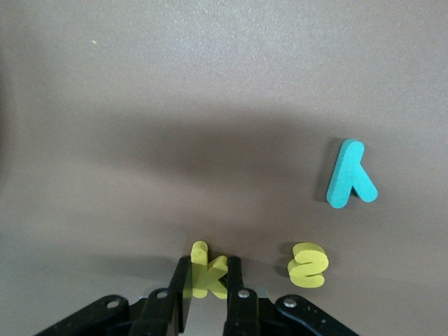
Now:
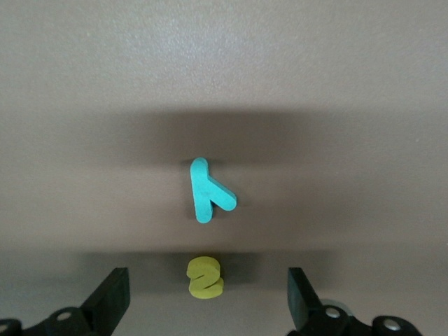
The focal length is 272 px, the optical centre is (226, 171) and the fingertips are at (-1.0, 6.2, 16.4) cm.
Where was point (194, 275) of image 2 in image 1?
[301, 260]
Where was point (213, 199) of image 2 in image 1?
[355, 186]
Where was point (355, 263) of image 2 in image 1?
out of view
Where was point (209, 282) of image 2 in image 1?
[314, 271]
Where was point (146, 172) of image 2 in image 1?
[291, 139]
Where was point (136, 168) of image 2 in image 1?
[282, 131]
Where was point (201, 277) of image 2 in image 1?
[308, 264]
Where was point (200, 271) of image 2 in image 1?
[309, 257]
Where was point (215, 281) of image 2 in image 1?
[320, 271]
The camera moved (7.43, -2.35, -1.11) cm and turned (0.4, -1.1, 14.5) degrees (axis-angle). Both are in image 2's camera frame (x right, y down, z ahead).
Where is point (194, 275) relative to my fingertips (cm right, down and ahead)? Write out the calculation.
In image 1: (301, 260)
Lens distortion: small
With the camera's turn undone = (301, 260) rotated by (-0.4, 1.1, -14.5) degrees = (327, 240)
Disparity in x = 327 - 194 = 133 px
Pixels from centre = 327 - 226 = 101 px
Depth = (focal length × move right - pixels from centre × move ahead) / disparity = (272 × 7.43 - 101 × (-1.11)) / 133 = (2020.96 - (-112.11)) / 133 = 2133.07 / 133 = 16.0 cm
Right of the camera = (x - centre x) × depth / focal length = (194 - 226) × 16.0 / 272 = -1.9 cm
Down from the camera = (y - centre y) × depth / focal length = (275 - 171) × 16.0 / 272 = 6.1 cm
Offset = (right, down, depth) - fingertips = (-1.9, 6.1, 16.0) - (-1.0, 6.2, 16.4) = (-0.9, -0.1, -0.4) cm
Is that point where the fingertips would close? yes
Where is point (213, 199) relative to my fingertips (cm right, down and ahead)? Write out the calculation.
In image 1: (355, 186)
Lens distortion: small
With the camera's turn undone = (355, 186) rotated by (-0.4, 1.1, -14.5) degrees = (361, 154)
Disparity in x = 361 - 213 = 148 px
Pixels from centre = 361 - 226 = 135 px
Depth = (focal length × move right - pixels from centre × move ahead) / disparity = (272 × 7.43 - 135 × (-1.11)) / 148 = (2020.96 - (-149.85)) / 148 = 2170.81 / 148 = 14.7 cm
Right of the camera = (x - centre x) × depth / focal length = (213 - 226) × 14.7 / 272 = -0.7 cm
Down from the camera = (y - centre y) × depth / focal length = (199 - 171) × 14.7 / 272 = 1.5 cm
Offset = (right, down, depth) - fingertips = (-0.7, 1.5, 14.7) - (-1.0, 6.2, 16.4) = (0.3, -4.7, -1.7) cm
Is that point where the fingertips would close? no
